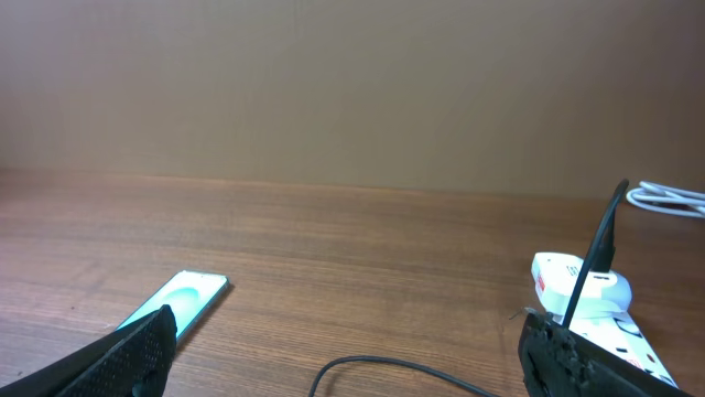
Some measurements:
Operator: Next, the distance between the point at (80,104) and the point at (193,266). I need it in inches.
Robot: 19.6 in.
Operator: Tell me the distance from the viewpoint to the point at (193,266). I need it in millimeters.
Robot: 441 mm.
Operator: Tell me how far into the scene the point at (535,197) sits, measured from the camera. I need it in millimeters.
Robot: 592 mm.
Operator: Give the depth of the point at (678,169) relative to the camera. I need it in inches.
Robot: 21.5 in.
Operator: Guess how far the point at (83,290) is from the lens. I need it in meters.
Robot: 0.404 m.
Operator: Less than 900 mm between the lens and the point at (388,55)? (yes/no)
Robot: Yes.
